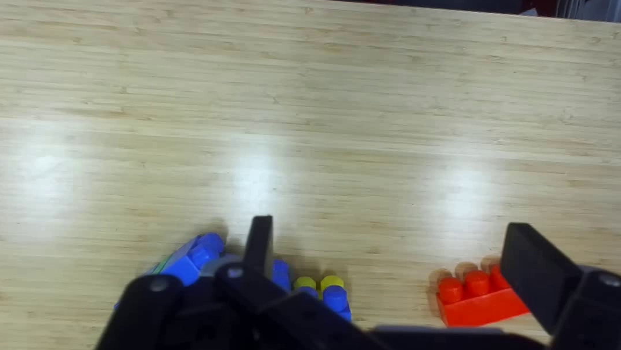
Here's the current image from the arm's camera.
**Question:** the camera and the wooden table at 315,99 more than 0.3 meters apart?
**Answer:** yes

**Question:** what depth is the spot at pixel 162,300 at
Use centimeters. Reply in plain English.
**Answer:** The spot at pixel 162,300 appears at a camera distance of 10.0 centimeters.

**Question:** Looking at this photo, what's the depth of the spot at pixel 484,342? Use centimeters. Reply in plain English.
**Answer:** The spot at pixel 484,342 is at a depth of 9.2 centimeters.

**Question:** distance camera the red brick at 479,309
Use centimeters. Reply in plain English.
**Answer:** The camera is separated from the red brick at 479,309 by 48.4 centimeters.

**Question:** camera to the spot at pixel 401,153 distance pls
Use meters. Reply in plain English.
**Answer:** The spot at pixel 401,153 is at a depth of 0.482 meters.

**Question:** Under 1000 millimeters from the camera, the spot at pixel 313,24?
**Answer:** yes

